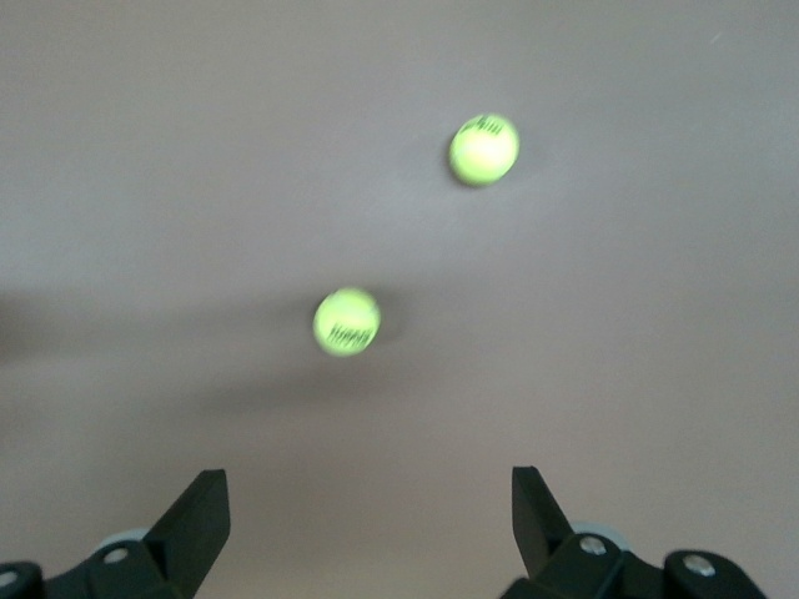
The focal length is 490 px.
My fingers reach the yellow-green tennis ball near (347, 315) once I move 0.043 m to the left, 0.006 m up and 0.345 m forward.
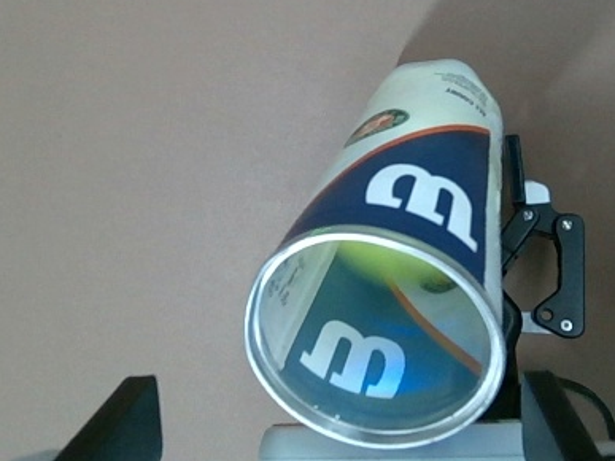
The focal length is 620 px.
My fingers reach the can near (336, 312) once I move 0.004 m to the left, 0.007 m up and 0.035 m forward.
